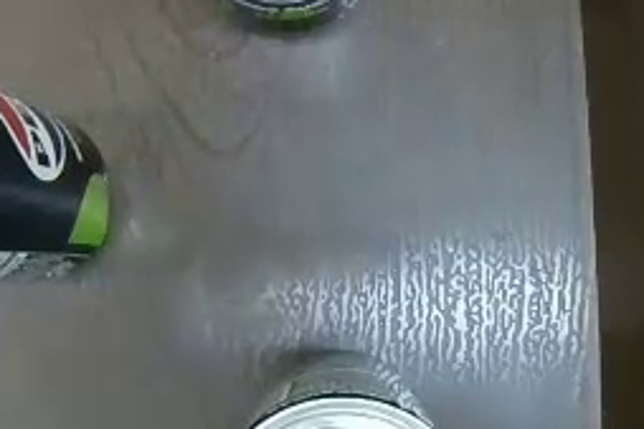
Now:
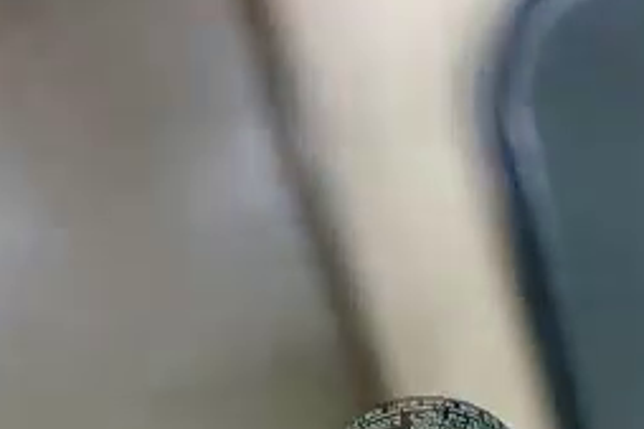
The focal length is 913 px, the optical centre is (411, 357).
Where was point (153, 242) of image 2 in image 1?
out of view
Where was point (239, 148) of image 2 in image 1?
out of view
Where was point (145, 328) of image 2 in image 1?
out of view
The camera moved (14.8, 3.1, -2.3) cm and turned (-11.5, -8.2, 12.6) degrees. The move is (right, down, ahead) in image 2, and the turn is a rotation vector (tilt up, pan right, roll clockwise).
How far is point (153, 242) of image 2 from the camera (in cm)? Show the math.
Match in image 1: out of view, so can't triangulate
Depth by eye: about 31.5 cm
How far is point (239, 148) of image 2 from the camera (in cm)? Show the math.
Match in image 1: out of view, so can't triangulate
Depth by eye: about 30.4 cm
